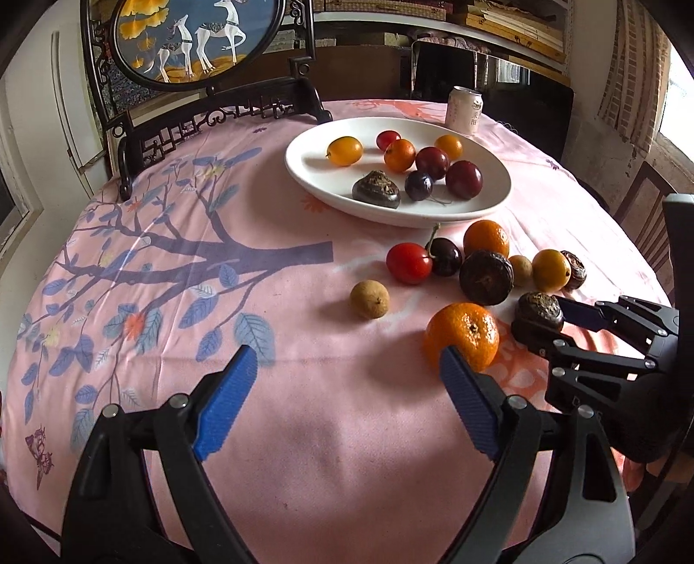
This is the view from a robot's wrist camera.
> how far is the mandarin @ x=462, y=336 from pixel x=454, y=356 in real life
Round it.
The estimated distance from the mandarin @ x=462, y=336 to pixel x=454, y=356 is 0.03 meters.
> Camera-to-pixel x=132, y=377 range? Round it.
The camera is separated from pixel x=132, y=377 by 0.13 meters.
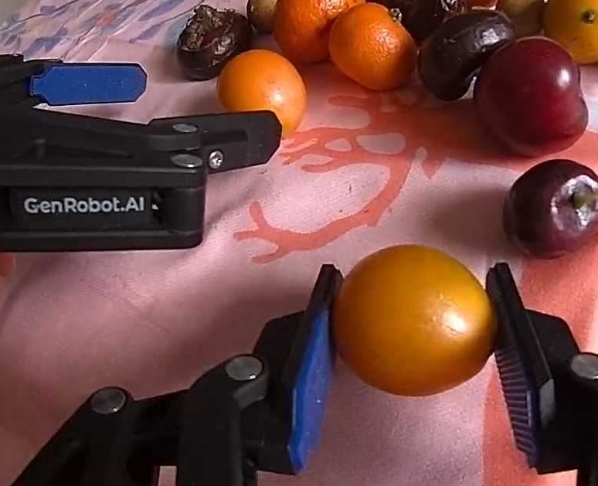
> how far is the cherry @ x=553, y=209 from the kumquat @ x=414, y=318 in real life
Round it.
The estimated distance from the cherry @ x=553, y=209 to the kumquat @ x=414, y=318 is 0.05 meters.
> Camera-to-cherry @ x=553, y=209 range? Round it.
The camera is separated from the cherry @ x=553, y=209 by 0.11 meters.
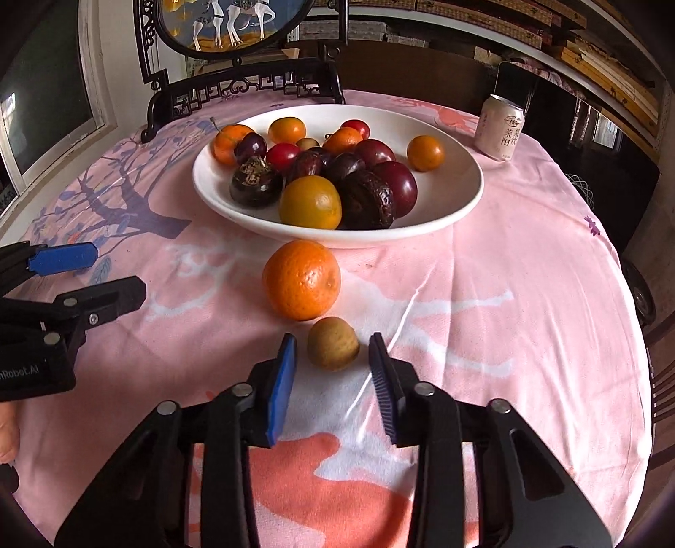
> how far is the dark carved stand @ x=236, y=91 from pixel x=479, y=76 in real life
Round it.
The estimated distance from the dark carved stand @ x=236, y=91 to pixel x=479, y=76 is 0.90 meters.
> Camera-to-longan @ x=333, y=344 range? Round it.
The camera is separated from the longan @ x=333, y=344 by 0.11 meters.
